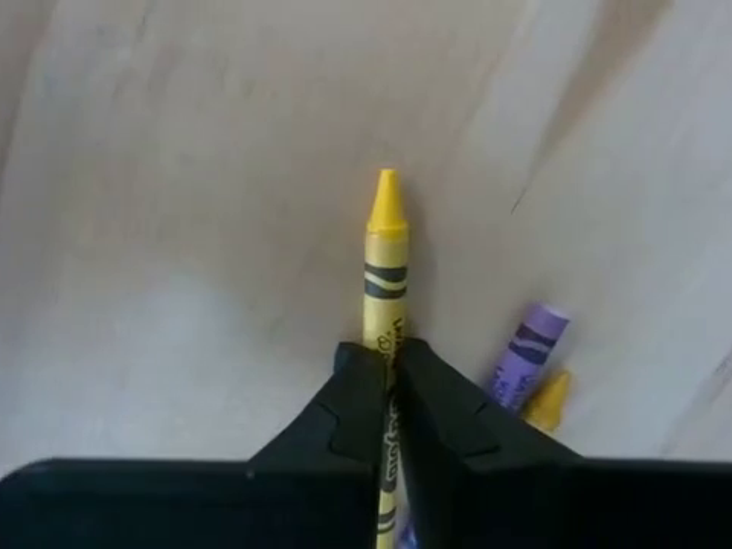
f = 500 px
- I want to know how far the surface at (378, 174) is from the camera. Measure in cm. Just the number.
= 8.9
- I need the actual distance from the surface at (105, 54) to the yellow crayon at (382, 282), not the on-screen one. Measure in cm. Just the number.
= 5.9
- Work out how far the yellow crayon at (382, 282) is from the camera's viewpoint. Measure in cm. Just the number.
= 9.2
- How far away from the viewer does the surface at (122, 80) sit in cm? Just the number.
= 7.7
